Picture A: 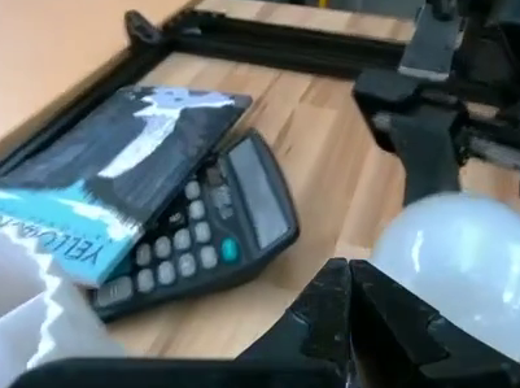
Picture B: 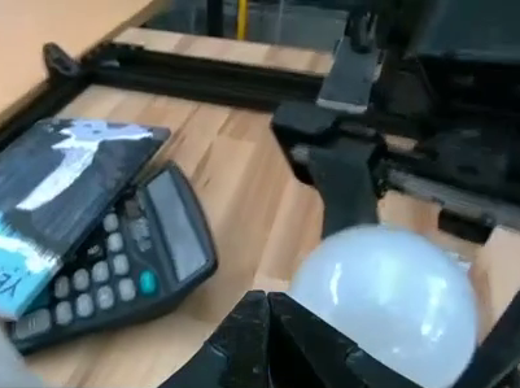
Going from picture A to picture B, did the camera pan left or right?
right
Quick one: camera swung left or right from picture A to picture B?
right
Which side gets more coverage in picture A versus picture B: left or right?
left
